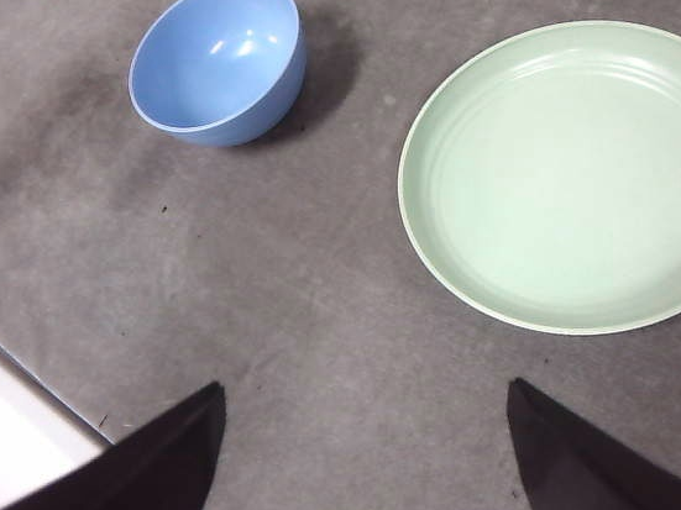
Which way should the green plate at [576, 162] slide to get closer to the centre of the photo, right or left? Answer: left
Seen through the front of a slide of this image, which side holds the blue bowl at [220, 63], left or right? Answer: left
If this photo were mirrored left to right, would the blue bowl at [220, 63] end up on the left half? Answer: no
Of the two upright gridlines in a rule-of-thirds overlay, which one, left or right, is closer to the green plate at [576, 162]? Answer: right
